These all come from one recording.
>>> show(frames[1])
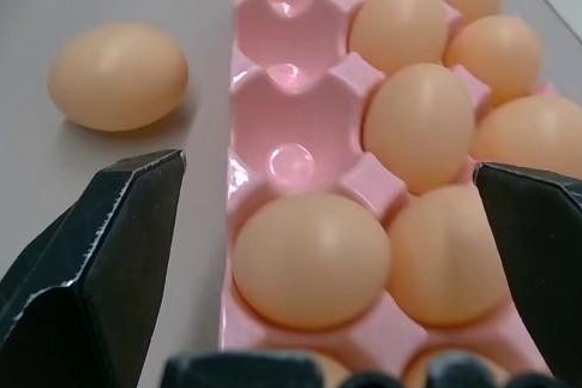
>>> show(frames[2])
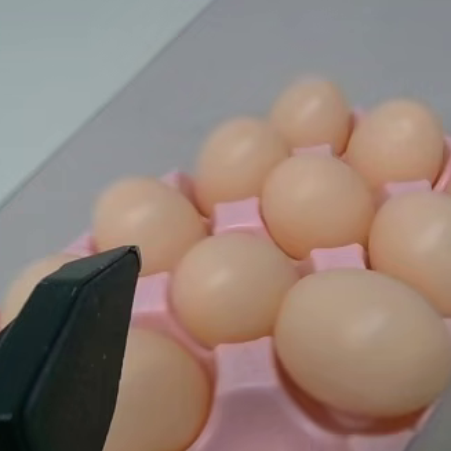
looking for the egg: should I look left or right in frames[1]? left
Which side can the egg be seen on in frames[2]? right
